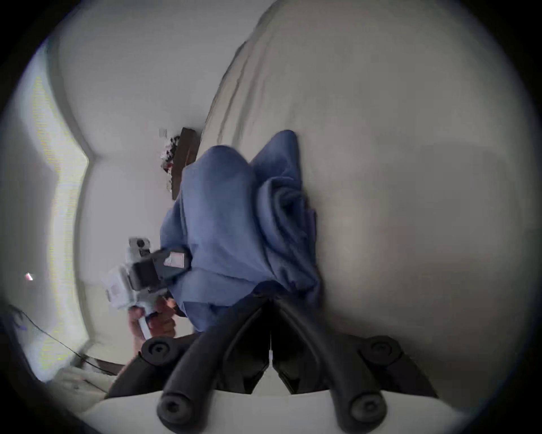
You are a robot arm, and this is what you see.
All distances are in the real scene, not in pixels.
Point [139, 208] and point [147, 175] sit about 0.51 m from each other.
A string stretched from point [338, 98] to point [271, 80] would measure 0.15 m.
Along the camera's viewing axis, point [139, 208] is 1.84 m out.
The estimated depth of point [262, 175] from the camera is 0.14 m.
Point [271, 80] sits 0.16 m from the camera.
